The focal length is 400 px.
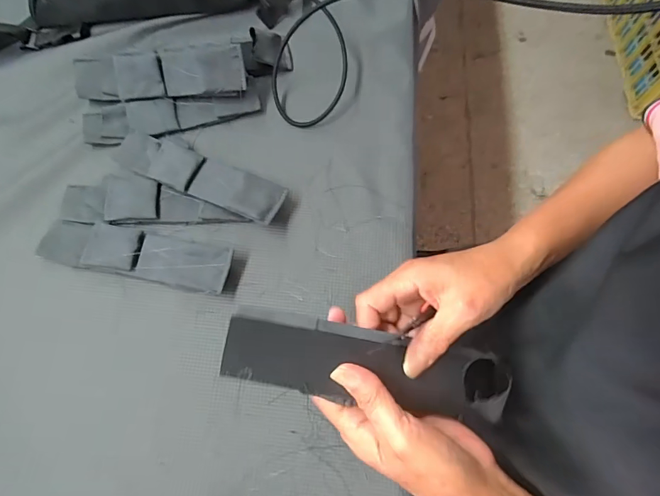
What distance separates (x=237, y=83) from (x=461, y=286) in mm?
340

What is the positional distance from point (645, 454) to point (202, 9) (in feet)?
2.043

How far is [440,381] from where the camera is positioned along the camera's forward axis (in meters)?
0.273

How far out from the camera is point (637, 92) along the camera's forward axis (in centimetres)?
150.6

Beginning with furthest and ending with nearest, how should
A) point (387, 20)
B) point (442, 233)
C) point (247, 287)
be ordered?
point (442, 233)
point (387, 20)
point (247, 287)

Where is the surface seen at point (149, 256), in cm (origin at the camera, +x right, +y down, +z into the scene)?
(-17.9, 0.8, 40.0)

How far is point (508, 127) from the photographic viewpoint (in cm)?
150.8

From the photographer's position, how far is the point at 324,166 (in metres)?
0.452

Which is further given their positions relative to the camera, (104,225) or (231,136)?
(231,136)

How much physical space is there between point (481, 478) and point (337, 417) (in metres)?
0.088

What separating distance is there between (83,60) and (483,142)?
132.5 cm

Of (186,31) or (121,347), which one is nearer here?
(121,347)

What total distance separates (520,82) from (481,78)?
0.509 feet

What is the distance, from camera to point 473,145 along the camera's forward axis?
1.472m

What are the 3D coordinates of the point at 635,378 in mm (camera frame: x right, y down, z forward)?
(146, 62, 193)

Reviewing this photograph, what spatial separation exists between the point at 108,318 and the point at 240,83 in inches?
12.45

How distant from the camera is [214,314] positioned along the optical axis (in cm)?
39.1

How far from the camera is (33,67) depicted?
51.1 cm

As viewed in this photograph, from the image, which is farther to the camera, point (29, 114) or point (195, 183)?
point (29, 114)

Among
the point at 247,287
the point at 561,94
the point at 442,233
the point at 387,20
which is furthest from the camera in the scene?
the point at 561,94

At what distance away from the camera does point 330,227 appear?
42.5 cm

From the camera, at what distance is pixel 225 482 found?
0.346 meters

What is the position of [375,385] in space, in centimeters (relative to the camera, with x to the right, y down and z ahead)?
(2.7, 8.1, 23.9)
